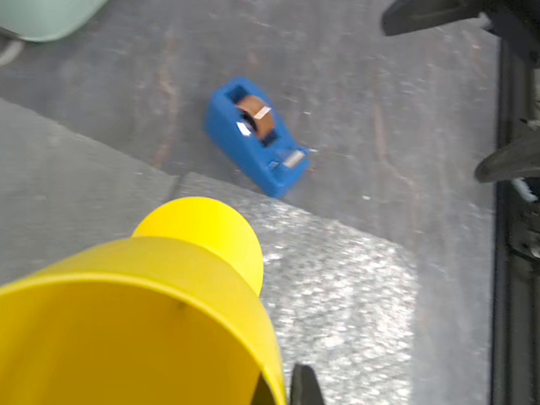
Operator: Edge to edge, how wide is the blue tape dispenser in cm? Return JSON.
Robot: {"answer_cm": 6.4}
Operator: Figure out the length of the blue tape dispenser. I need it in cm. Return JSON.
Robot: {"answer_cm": 11.8}
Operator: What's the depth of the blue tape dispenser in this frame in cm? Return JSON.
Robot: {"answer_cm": 42.3}
